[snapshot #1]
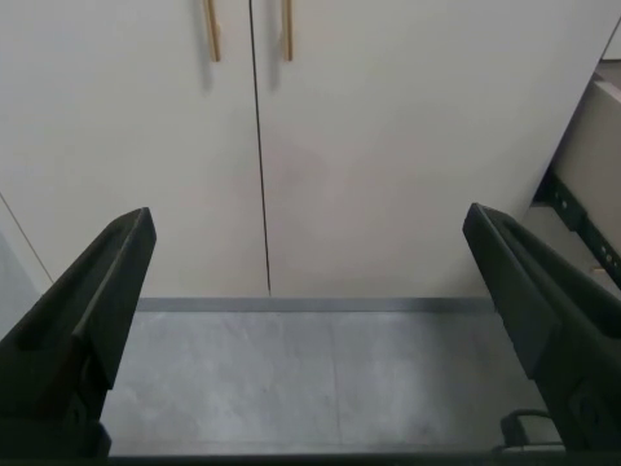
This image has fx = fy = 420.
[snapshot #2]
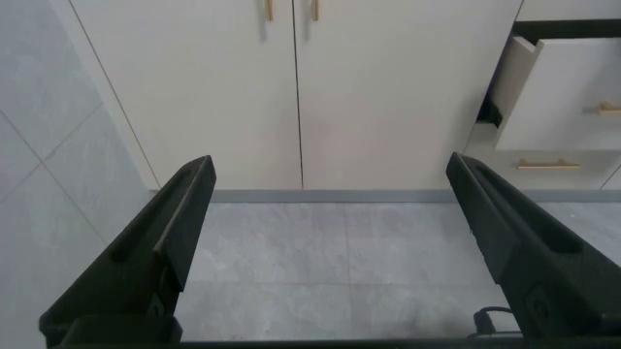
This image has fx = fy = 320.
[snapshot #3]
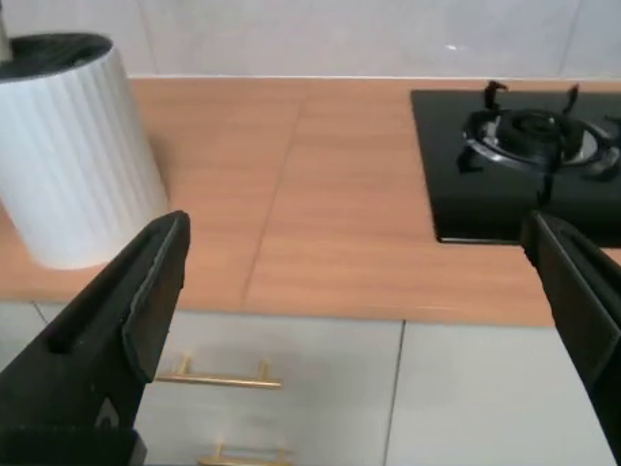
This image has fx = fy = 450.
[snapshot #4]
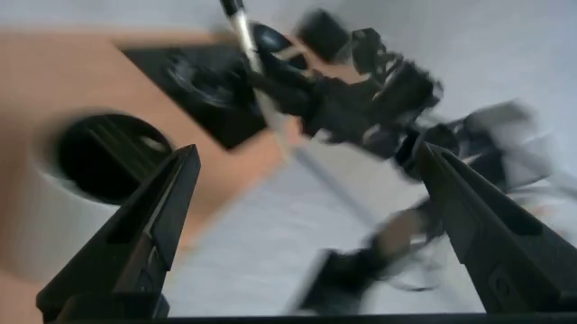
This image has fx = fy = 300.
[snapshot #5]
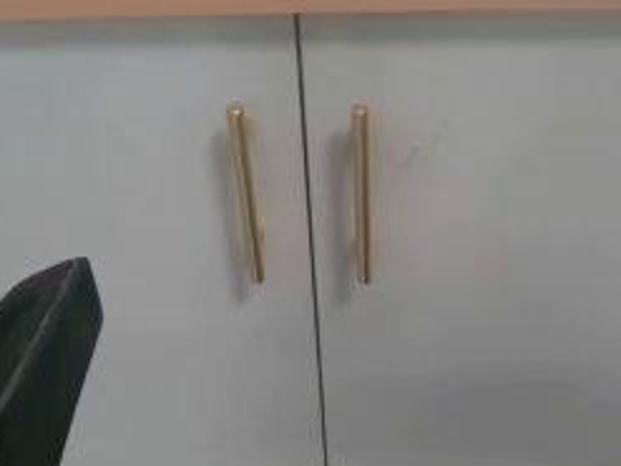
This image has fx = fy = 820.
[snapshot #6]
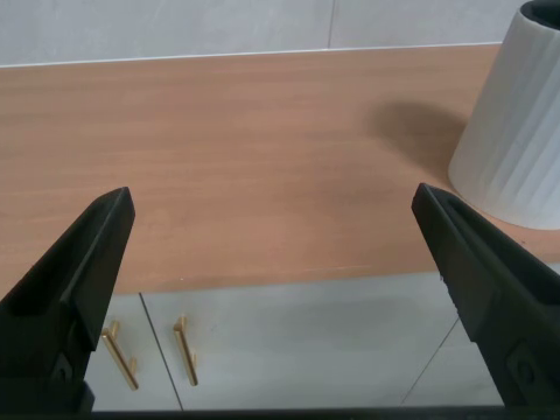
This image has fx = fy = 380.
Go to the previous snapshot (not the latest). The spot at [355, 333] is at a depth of 706 millimetres.
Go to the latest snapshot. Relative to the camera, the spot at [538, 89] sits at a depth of 360 millimetres.
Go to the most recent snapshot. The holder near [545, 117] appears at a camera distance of 366 millimetres.
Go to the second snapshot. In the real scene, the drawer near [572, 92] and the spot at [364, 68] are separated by 395 millimetres, point to point.
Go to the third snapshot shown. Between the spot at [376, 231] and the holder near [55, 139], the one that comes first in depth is the holder near [55, 139].
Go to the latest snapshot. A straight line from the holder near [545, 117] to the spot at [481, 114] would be 66 millimetres long.
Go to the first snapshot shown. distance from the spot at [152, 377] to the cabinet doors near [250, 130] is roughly 546 millimetres
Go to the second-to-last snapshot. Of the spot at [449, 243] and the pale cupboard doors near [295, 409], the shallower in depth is the spot at [449, 243].
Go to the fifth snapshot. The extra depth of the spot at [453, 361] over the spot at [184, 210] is 97 millimetres.
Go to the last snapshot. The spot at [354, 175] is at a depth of 499 millimetres.
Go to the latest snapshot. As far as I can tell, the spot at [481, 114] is 424 millimetres from the camera.
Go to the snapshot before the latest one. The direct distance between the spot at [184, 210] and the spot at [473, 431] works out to 369 millimetres.
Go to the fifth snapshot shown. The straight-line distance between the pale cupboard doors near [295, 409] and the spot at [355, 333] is 122 millimetres.
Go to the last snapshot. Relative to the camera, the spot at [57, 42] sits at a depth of 743 millimetres.
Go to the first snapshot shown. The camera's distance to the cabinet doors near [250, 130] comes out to 565 millimetres.
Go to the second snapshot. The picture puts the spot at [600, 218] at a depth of 921 millimetres.
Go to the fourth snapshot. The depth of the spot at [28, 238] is 303 millimetres.
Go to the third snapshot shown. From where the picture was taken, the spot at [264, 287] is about 423 millimetres away.
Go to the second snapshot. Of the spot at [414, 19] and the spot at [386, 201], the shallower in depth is the spot at [414, 19].
